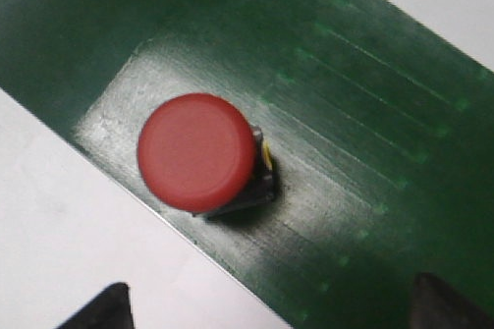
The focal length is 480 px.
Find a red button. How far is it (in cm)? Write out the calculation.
Location: (196, 140)
Edges: (154, 193), (238, 110)
Size in pixels = √((238 - 154)² + (193 - 110)²) = 118 px
Real size ≈ 3.5 cm
Distance = focal length · real size / size in pixels = 480 · 3.5 / 118 = 14.2 cm
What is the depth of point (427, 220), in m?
0.215
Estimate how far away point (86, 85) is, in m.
0.238
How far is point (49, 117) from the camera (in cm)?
23.8
